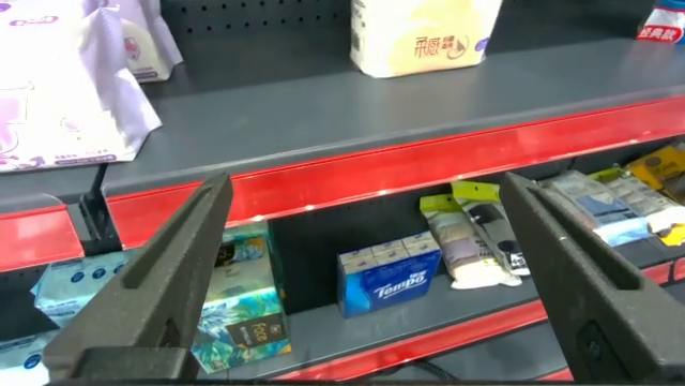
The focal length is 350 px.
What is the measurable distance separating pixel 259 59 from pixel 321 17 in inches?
5.51

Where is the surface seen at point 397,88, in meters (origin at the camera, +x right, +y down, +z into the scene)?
(0.058, -0.117, 0.370)

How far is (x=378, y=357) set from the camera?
0.622m

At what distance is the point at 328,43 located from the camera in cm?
46.2

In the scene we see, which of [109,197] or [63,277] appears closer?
[109,197]

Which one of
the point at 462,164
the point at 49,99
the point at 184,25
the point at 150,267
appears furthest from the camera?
the point at 184,25

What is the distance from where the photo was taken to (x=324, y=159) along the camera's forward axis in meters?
0.295

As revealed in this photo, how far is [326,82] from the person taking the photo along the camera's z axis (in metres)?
0.384

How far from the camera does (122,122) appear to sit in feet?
0.933

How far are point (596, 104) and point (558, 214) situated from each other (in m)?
0.317

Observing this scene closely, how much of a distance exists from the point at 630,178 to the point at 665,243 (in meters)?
0.177

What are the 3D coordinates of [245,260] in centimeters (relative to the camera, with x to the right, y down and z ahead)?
(-14.2, 9.0, 50.9)

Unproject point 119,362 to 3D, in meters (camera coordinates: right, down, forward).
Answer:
(-0.041, 0.030, 0.063)

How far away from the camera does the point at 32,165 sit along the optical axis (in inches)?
10.61

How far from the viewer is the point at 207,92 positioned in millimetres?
378

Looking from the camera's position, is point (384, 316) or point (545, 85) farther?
point (384, 316)

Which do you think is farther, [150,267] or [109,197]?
[109,197]

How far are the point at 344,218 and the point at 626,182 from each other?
68.4 centimetres

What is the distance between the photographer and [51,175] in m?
0.271

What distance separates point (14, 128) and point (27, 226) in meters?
0.073

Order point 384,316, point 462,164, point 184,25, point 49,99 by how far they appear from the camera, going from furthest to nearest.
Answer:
point 384,316 > point 184,25 > point 462,164 > point 49,99

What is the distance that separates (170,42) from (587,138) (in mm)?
473

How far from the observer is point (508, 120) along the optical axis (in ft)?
1.055
